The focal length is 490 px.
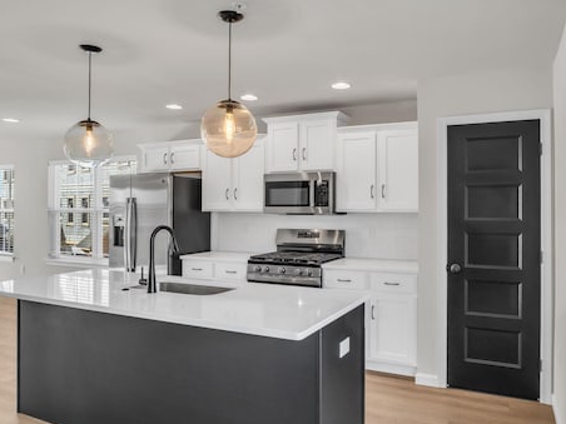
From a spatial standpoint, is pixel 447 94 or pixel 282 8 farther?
pixel 447 94

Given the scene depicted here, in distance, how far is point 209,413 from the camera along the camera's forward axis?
2.54 m

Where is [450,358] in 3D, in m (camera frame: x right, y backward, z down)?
(1.29, -3.66, 1.13)

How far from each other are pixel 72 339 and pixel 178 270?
85.0 inches

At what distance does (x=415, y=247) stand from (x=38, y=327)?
306 centimetres

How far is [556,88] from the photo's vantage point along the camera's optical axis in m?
2.99

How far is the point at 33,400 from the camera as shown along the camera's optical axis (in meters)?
3.30

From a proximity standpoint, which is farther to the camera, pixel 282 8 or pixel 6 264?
pixel 6 264

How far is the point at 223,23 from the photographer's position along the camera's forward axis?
2730 mm

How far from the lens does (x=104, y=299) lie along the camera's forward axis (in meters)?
2.70

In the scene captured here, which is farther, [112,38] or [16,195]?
[16,195]

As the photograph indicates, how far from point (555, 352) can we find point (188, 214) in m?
3.70

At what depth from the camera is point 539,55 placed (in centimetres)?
305

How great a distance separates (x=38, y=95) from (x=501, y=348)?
4497mm

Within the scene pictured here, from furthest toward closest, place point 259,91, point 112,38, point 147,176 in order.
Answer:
point 147,176 > point 259,91 > point 112,38

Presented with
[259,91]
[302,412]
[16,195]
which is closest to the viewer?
[302,412]

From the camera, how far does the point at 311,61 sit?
338 centimetres

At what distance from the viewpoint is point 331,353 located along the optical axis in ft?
7.84

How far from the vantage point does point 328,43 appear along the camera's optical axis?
2990 millimetres

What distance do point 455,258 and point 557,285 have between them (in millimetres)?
787

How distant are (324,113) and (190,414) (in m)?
2.80

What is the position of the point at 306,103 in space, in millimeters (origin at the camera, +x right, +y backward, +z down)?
(228, -4655, -1050)

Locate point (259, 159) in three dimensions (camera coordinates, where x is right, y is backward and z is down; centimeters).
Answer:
(-23, -492, -53)
